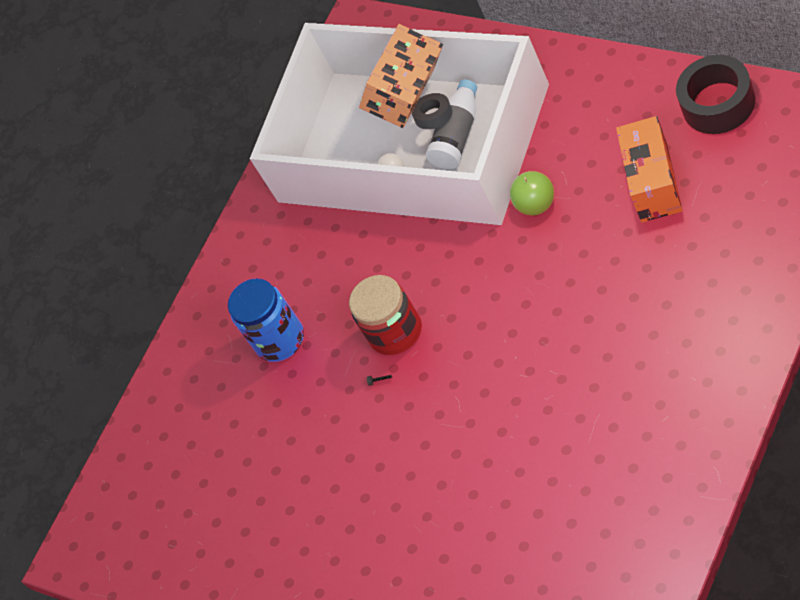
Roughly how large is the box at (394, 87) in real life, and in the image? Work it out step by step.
Real size ≈ 14.6 cm
Endpoints: (379, 117), (421, 34)
Size in the image = √((421 − 379)² + (117 − 34)²) = 93 px
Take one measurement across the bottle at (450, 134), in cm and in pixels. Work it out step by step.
Real size ≈ 14.6 cm
Endpoints: (439, 166), (469, 81)
Size in the image = √((469 − 439)² + (166 − 81)²) = 90 px
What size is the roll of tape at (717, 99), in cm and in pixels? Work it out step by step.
Real size ≈ 12.0 cm
Endpoints: (703, 57), (728, 131)
Size in the image = √((728 − 703)² + (131 − 57)²) = 78 px
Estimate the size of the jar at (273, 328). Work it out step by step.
Real size ≈ 13.5 cm
Endpoints: (239, 284), (292, 354)
Size in the image = √((292 − 239)² + (354 − 284)²) = 88 px
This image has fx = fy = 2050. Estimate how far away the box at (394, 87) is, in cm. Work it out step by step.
Distance = focal length × real size ÷ size in the image = 2050 × 14.6 ÷ 93 = 321.8 cm
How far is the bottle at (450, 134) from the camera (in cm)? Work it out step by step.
Distance = focal length × real size ÷ size in the image = 2050 × 14.6 ÷ 90 = 332.6 cm
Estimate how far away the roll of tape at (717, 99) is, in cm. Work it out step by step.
Distance = focal length × real size ÷ size in the image = 2050 × 12.0 ÷ 78 = 315.4 cm
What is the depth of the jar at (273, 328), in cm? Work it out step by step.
Distance = focal length × real size ÷ size in the image = 2050 × 13.5 ÷ 88 = 314.5 cm
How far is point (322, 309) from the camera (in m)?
3.081
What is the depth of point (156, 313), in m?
4.055
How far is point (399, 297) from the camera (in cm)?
292.5
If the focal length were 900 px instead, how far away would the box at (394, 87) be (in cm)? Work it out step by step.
Distance = focal length × real size ÷ size in the image = 900 × 14.6 ÷ 93 = 141.3 cm
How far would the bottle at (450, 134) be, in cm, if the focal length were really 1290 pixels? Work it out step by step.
Distance = focal length × real size ÷ size in the image = 1290 × 14.6 ÷ 90 = 209.3 cm
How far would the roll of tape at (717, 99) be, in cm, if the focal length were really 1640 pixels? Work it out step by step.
Distance = focal length × real size ÷ size in the image = 1640 × 12.0 ÷ 78 = 252.3 cm
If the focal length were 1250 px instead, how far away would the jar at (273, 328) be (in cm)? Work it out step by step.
Distance = focal length × real size ÷ size in the image = 1250 × 13.5 ÷ 88 = 191.8 cm
